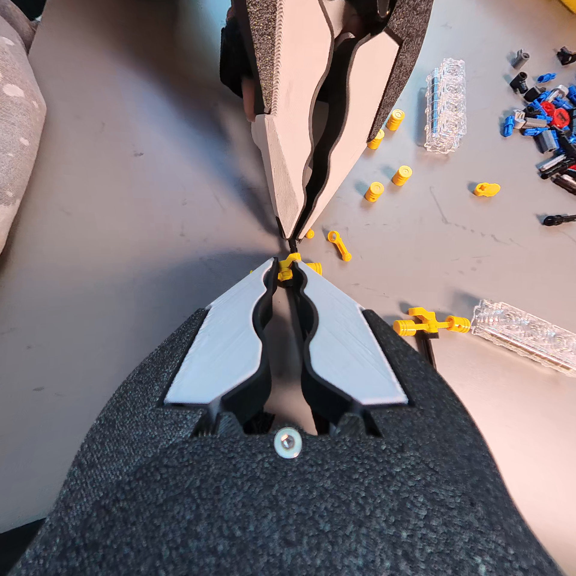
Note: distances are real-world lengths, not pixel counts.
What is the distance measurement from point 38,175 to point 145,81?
101 millimetres

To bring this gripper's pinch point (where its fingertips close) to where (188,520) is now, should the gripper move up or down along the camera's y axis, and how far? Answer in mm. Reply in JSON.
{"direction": "down", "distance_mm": 54}

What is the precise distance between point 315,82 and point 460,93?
14.2 cm

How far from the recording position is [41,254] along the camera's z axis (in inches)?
5.83

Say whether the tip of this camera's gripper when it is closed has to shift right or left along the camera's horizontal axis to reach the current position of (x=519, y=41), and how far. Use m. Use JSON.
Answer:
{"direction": "right", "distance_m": 0.207}

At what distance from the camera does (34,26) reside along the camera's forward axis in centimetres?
19.4

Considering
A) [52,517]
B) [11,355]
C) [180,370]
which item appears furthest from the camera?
[11,355]

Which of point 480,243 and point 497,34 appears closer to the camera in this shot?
point 480,243

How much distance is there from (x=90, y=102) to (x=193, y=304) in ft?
0.55

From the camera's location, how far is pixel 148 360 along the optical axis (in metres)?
0.07

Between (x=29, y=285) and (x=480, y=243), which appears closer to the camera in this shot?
(x=29, y=285)

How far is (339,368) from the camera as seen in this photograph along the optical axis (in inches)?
2.86

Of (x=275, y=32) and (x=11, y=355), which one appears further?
(x=11, y=355)

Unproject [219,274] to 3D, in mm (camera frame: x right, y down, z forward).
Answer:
(-44, -9, 154)

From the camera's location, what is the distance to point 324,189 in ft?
0.44

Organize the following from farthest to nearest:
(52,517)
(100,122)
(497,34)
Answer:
1. (497,34)
2. (100,122)
3. (52,517)

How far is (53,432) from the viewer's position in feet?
0.42

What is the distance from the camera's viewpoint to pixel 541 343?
0.14m

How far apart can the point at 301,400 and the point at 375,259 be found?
102 millimetres

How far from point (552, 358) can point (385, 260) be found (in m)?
0.11

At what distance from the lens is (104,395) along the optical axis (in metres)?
0.13

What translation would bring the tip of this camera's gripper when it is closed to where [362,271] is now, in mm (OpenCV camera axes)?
(49, 4, 8)

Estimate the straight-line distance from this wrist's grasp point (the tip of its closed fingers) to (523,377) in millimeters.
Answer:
165

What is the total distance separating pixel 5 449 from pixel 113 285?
0.10 m

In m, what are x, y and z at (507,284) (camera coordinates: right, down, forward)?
(0.151, -0.003, 0.166)

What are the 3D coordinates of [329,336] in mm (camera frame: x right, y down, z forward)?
(14, 17, 84)

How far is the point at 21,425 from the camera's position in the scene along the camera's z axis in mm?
128
